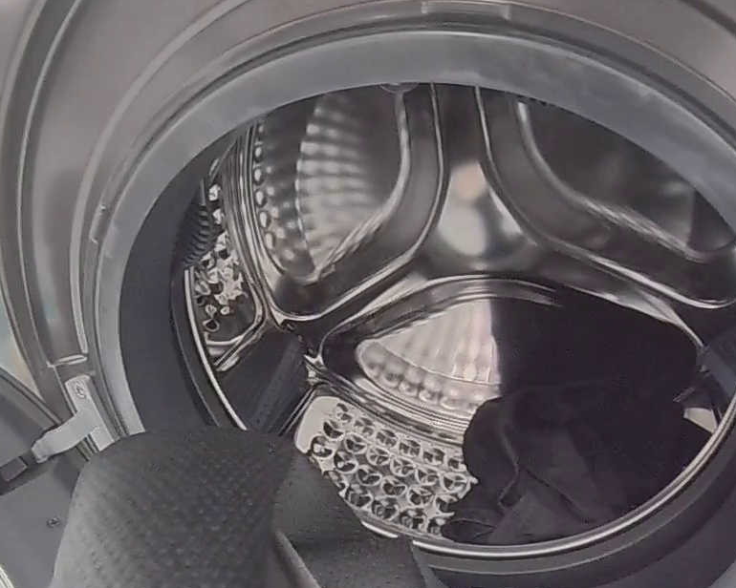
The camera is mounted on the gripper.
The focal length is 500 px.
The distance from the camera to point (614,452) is 39.0 centimetres.
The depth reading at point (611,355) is 45.6 centimetres.
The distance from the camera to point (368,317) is 52.8 centimetres.
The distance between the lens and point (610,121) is 12.1 centimetres.
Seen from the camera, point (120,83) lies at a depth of 16.2 centimetres.
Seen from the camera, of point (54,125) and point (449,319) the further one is point (449,319).
